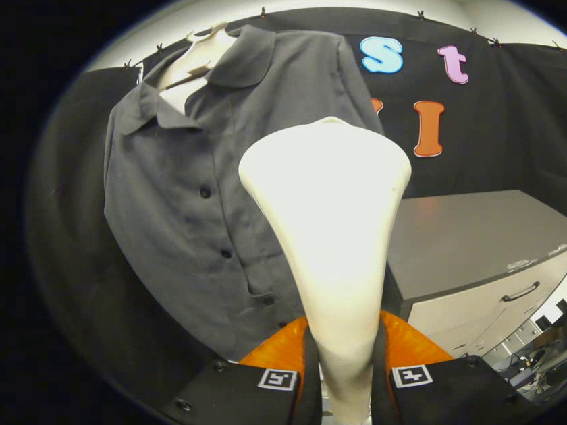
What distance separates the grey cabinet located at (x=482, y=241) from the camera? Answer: approximately 286 mm
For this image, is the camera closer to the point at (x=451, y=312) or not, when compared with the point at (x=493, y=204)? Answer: yes
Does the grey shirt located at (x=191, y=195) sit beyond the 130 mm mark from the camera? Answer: yes
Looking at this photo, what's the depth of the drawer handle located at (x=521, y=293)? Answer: approximately 202 mm
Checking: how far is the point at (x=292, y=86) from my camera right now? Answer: approximately 234 mm
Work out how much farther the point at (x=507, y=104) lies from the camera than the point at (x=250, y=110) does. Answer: approximately 342 mm
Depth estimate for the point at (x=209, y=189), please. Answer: approximately 280 mm
